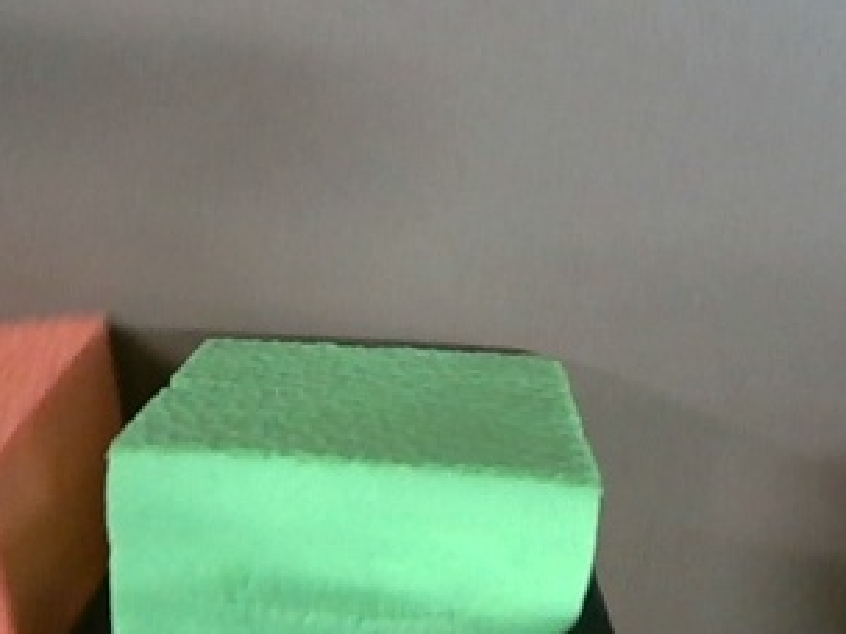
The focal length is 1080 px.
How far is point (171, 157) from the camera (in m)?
0.182
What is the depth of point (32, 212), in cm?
18.5
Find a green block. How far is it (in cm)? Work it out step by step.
Location: (349, 524)
Opposite edges: (116, 609), (575, 615)
Span in pixels = √((575 − 116)² + (615 − 609)²) = 459 px
Physical span ≈ 5.4 cm
Depth = focal length × physical span ÷ span in pixels = 1080 × 5.4 ÷ 459 = 12.7 cm
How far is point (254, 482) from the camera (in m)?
0.122
